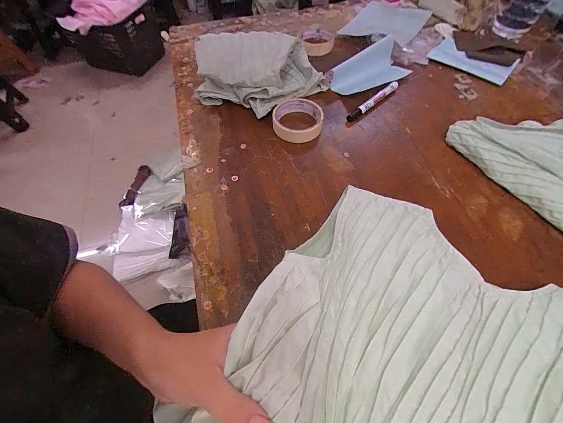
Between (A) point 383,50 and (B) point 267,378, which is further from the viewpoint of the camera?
(A) point 383,50

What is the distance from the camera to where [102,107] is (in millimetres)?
1656

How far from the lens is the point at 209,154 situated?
0.457 m

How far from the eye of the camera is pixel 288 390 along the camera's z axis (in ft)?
0.637

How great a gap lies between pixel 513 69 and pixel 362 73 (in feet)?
1.031

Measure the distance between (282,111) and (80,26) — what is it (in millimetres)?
1677

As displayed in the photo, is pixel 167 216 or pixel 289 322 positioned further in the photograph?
pixel 167 216

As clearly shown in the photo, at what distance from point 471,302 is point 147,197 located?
1.216 meters

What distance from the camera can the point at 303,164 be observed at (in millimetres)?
442

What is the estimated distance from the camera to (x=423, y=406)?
259 mm

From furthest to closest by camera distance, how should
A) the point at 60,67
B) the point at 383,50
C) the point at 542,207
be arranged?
the point at 60,67
the point at 383,50
the point at 542,207

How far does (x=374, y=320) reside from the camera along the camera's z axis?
0.305 m

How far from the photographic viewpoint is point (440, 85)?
544mm

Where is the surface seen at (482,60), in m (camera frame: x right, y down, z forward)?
(0.422, -0.317, 0.563)

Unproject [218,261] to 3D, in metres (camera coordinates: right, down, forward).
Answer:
(-0.084, 0.067, 0.358)

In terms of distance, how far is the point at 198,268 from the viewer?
1.158ft

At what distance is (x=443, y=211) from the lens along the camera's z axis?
402mm

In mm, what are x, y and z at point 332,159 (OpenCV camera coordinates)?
(85, -85, 443)

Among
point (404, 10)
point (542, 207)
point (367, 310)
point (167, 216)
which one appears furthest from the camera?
point (167, 216)

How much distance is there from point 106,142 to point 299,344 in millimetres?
1873

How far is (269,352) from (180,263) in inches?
38.88

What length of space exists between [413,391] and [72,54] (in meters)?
2.483

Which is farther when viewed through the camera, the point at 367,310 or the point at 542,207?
the point at 542,207
